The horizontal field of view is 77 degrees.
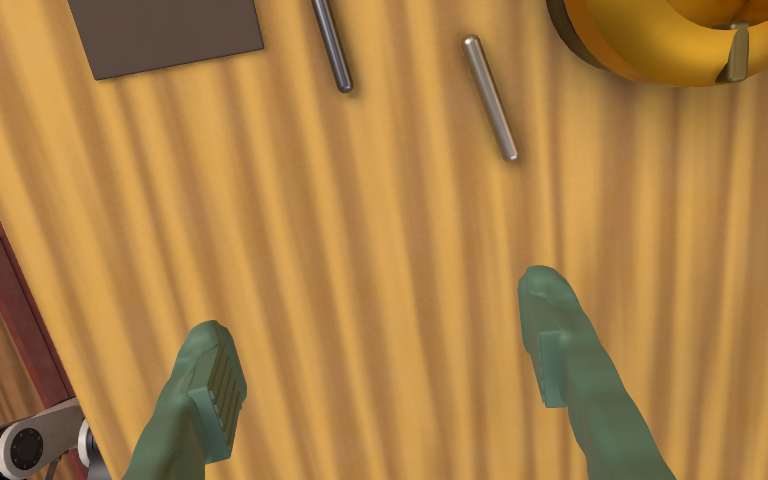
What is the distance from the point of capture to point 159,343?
1.193ft

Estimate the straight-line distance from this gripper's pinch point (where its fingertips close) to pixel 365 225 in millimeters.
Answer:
171

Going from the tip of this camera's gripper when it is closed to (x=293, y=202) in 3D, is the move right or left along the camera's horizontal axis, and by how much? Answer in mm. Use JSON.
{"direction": "left", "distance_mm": 60}

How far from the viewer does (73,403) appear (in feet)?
3.17

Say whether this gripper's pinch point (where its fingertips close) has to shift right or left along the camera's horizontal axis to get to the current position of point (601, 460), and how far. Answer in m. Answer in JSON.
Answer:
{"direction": "right", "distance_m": 0.044}

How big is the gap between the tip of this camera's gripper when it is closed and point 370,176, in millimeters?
173

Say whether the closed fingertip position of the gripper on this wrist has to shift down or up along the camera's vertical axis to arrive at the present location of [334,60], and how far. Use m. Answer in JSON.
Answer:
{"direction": "up", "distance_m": 0.144}

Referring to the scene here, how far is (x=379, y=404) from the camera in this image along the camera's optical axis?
383 millimetres

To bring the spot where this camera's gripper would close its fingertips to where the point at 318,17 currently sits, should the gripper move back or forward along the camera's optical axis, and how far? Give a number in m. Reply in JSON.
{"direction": "forward", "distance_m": 0.115}

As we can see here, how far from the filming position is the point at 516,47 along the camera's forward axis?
304mm

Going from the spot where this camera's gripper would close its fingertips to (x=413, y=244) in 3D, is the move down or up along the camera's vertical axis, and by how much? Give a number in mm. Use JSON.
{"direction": "up", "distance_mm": 31}

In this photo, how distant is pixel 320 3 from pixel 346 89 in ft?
0.17

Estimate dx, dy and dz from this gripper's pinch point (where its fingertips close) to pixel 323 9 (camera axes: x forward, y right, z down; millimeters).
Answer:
(113, -34, -171)

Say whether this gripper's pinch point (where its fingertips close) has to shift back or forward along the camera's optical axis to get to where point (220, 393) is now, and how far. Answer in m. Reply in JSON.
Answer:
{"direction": "back", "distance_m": 0.029}

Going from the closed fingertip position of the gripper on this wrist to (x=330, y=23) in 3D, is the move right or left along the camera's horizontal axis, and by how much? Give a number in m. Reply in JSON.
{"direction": "left", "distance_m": 0.030}

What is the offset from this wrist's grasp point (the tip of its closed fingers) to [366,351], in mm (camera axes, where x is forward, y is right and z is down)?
(195, -11, 51)

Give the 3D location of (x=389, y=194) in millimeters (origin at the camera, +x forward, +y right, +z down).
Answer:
(332, 4, -31)

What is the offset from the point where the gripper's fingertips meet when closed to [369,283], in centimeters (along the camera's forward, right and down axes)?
(17.8, -0.9, -0.3)
